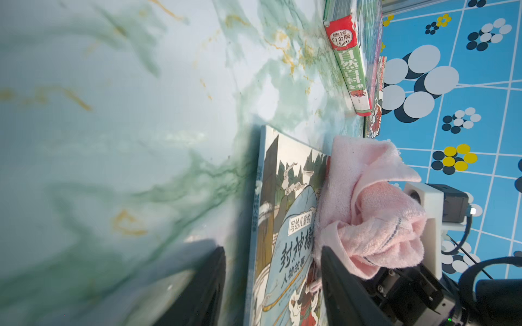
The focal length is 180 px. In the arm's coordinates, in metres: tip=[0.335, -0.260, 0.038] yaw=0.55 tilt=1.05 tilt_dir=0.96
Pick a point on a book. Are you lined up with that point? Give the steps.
Book: pixel (290, 214)
Where the gripper would land, going straight down: (237, 243)
Gap right in the image ≈ 0.055 m
Gap up in the image ≈ -0.003 m
Image right, in the arm's axes = (cos(yaw), sin(yaw)) = (cos(0.55), sin(0.55)) = (0.853, 0.523)
Image up, in the arm's axes = (-sin(yaw), cos(yaw)) = (-0.523, 0.853)
Move = gap right × image right + gap up × image up = 0.055 × (0.853, 0.523) + (-0.003) × (-0.523, 0.853) = (0.048, 0.026) m
Target = tip + move = (0.335, -0.260) + (0.048, 0.026) = (0.383, -0.234) m
Distance to move = √(0.048² + 0.026²) = 0.055 m
Lined up (within 0.02 m)? 0.055 ≥ 0.02, so no
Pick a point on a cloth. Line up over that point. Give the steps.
Cloth: pixel (366, 212)
Where the gripper would land, going straight down: (237, 243)
Gap right in the image ≈ 0.121 m
Gap up in the image ≈ -0.015 m (measured in the arm's xy plane; from this camera angle, the point appears above the landing spot)
Image right, in the arm's axes = (cos(yaw), sin(yaw)) = (cos(0.55), sin(0.55)) = (0.853, 0.523)
Image up, in the arm's axes = (-sin(yaw), cos(yaw)) = (-0.523, 0.853)
Move = gap right × image right + gap up × image up = 0.121 × (0.853, 0.523) + (-0.015) × (-0.523, 0.853) = (0.111, 0.050) m
Target = tip + move = (0.335, -0.260) + (0.111, 0.050) = (0.446, -0.210) m
Distance to move = √(0.111² + 0.050²) = 0.122 m
Lined up before the move (within 0.02 m)? 0.122 ≥ 0.02, so no
